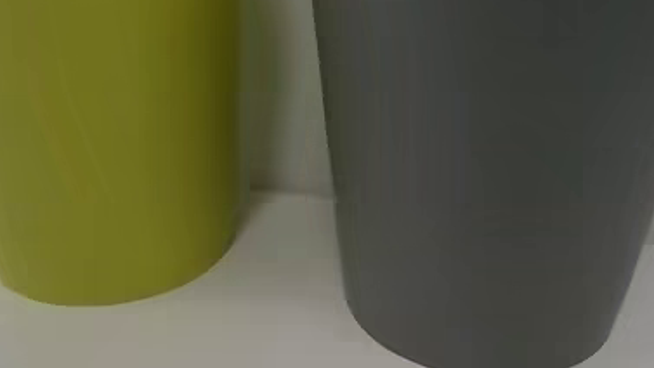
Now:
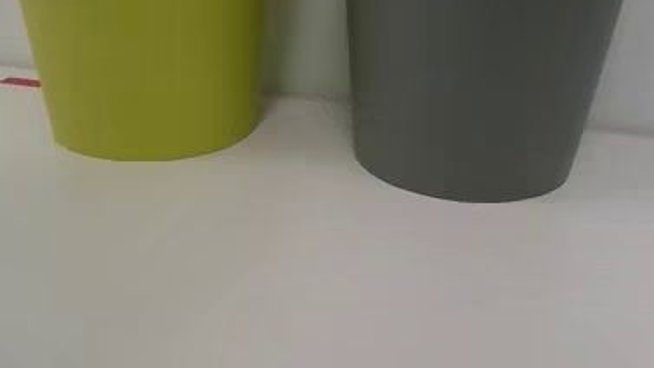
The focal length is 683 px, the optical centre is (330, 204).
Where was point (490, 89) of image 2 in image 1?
[507, 249]
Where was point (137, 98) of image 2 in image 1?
[75, 235]
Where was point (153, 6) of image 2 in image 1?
[85, 132]
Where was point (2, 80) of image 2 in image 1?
out of view
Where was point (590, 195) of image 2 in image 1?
[641, 361]
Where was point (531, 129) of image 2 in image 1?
[563, 293]
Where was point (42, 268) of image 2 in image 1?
out of view
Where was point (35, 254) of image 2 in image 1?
out of view
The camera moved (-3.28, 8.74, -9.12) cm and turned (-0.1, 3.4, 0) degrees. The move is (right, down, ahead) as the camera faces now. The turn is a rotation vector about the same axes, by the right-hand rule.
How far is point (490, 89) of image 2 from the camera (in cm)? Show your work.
In image 1: (507, 249)
Lens distortion: small
Corrected for the turn = (507, 249) rotated by (0.1, -3.4, 0) degrees = (464, 247)
Disparity in y = 247 - 89 = 158 px
Pixels from centre = 247 - 204 = 43 px
Depth = (focal length * move down - pixels from centre * move ahead) / disparity = (683 * 8.74 - 43 * (-9.12)) / 158 = (5969.42 - (-392.16)) / 158 = 6361.58 / 158 = 40.3 cm
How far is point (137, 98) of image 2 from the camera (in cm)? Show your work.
In image 1: (75, 235)
Lens distortion: small
Corrected for the turn = (75, 235) rotated by (0.1, -3.4, 0) degrees = (28, 235)
Disparity in y = 235 - 98 = 137 px
Pixels from centre = 235 - 204 = 31 px
Depth = (focal length * move down - pixels from centre * move ahead) / disparity = (683 * 8.74 - 31 * (-9.12)) / 137 = (5969.42 - (-282.72)) / 137 = 6252.14 / 137 = 45.6 cm
